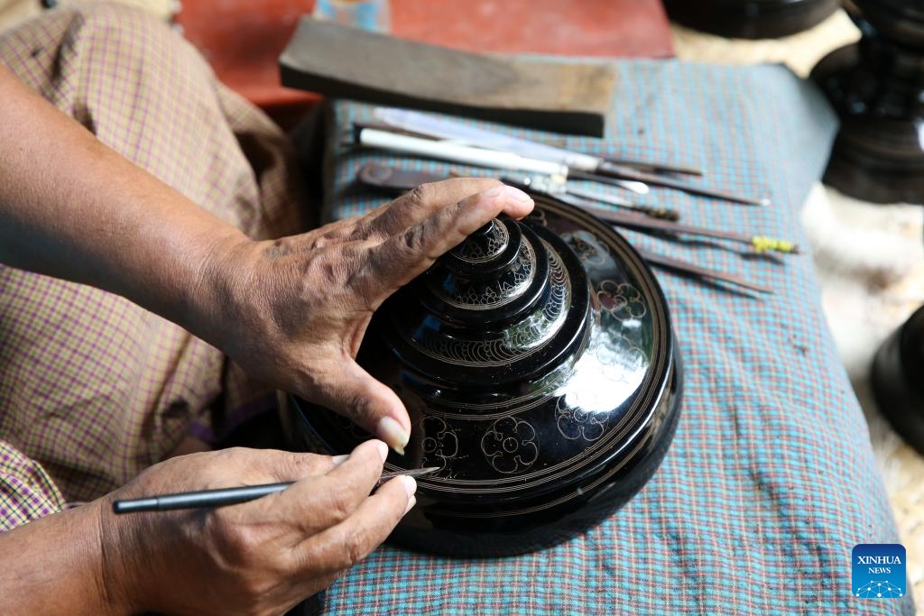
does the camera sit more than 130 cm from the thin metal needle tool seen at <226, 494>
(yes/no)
no
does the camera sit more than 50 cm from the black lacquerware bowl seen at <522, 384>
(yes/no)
yes
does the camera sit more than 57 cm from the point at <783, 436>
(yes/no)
yes
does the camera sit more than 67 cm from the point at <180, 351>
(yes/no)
yes
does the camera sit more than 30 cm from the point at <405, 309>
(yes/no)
yes
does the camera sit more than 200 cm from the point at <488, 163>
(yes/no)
no
